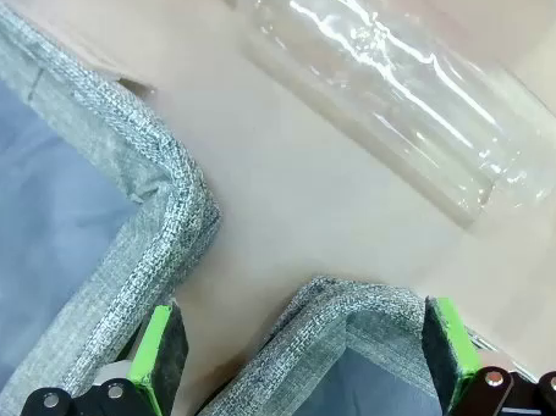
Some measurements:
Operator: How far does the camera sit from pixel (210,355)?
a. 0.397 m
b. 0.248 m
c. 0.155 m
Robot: b
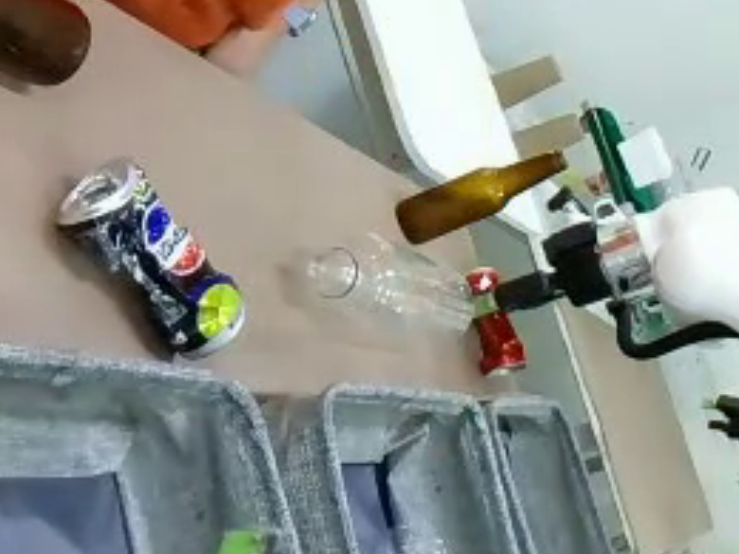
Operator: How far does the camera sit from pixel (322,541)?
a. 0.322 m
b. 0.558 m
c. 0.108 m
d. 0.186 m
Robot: b
